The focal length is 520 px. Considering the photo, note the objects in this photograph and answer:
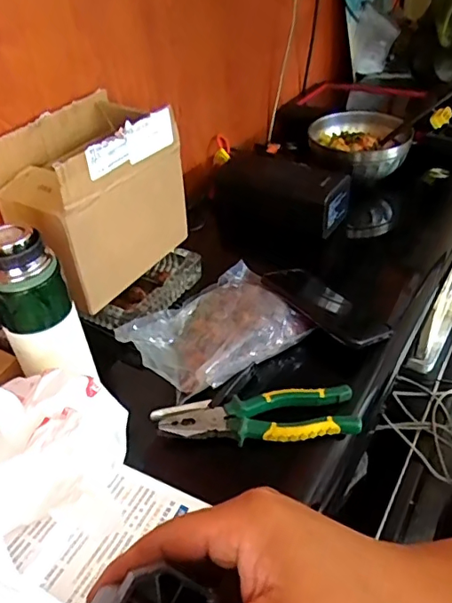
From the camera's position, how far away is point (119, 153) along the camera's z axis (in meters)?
0.55

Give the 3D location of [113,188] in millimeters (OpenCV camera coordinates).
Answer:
(-121, -121, 565)

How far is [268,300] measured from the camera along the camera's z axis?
1.989 feet

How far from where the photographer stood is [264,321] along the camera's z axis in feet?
1.88

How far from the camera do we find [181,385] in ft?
1.76

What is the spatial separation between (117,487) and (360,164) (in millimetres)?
574

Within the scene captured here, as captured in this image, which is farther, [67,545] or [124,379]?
[124,379]

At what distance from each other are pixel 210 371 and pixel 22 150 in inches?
12.50

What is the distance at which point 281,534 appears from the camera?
225mm

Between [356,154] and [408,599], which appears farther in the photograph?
[356,154]

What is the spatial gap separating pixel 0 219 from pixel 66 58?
20.7 cm

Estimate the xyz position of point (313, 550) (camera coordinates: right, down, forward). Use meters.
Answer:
(0.037, 0.105, 0.220)

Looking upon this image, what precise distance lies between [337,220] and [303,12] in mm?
523

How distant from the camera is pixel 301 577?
212 mm

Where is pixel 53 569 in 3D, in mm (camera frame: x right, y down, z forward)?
(-140, 218, 427)

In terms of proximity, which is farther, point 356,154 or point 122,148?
point 356,154

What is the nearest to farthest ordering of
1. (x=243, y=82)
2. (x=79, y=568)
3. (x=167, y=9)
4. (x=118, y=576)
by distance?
(x=118, y=576)
(x=79, y=568)
(x=167, y=9)
(x=243, y=82)

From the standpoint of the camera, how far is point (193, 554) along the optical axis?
237 mm

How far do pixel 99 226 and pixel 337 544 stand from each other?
430mm

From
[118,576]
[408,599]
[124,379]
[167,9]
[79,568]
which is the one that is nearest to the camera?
[408,599]

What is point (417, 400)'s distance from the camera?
92.9cm

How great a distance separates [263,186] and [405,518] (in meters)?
0.57

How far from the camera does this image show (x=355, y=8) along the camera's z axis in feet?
3.99
